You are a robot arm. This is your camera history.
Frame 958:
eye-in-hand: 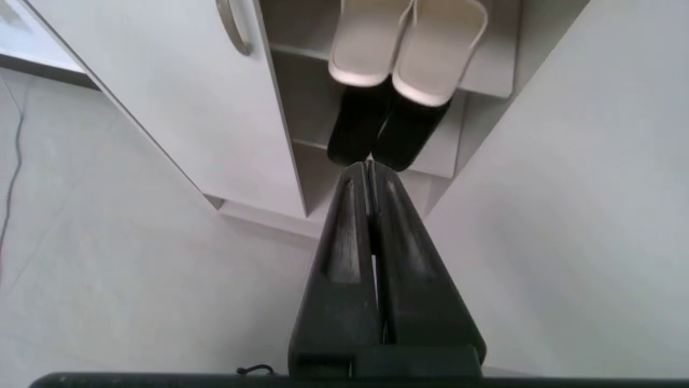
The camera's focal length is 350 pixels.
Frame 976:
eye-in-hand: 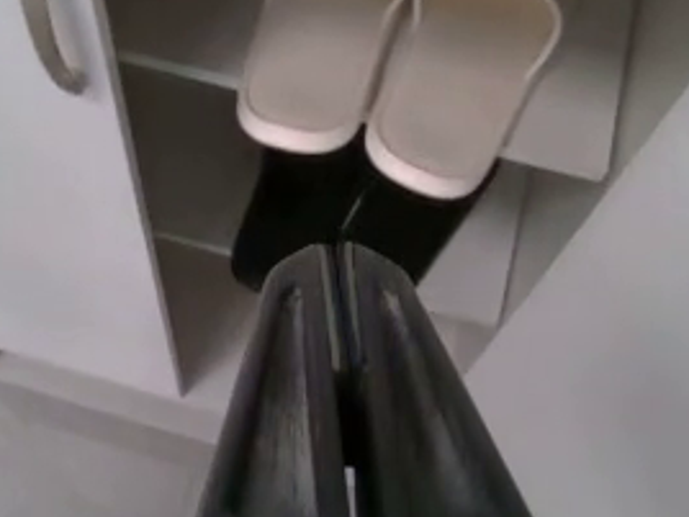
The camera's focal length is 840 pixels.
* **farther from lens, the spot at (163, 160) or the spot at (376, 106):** The spot at (163, 160).
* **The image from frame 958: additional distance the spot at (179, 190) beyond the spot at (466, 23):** 0.591 m.
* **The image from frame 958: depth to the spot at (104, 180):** 1.035 m.
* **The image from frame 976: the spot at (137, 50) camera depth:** 0.527 m.
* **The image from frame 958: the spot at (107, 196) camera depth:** 1.016 m.
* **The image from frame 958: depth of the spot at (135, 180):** 1.028 m.
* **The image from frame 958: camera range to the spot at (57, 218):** 0.999 m.
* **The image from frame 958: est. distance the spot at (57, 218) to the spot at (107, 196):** 0.146 m.
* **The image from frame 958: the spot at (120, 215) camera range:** 0.992 m.
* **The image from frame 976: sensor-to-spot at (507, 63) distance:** 0.504 m.
